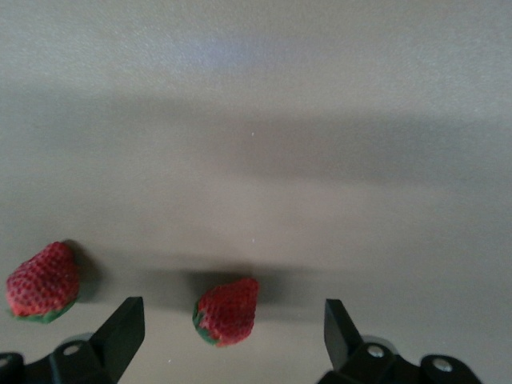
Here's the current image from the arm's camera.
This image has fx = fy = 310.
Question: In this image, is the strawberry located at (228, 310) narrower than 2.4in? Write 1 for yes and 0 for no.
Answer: 1

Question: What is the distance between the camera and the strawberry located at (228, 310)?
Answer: 153mm

